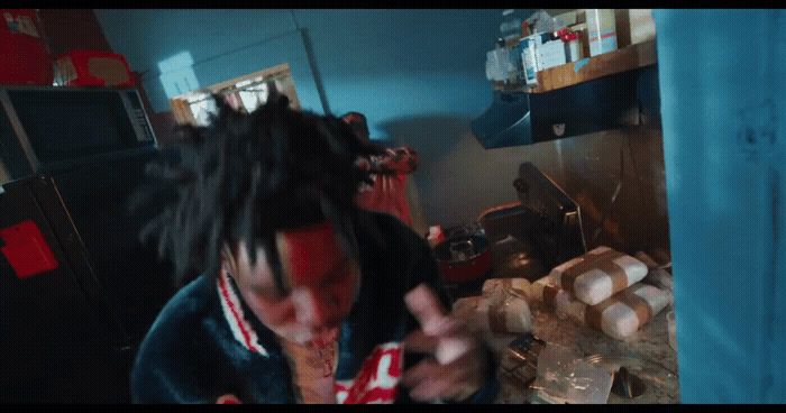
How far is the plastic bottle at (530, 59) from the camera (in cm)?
96.2
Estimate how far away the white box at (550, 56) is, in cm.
87.8
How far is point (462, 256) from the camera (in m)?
0.98
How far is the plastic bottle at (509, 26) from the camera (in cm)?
168.9
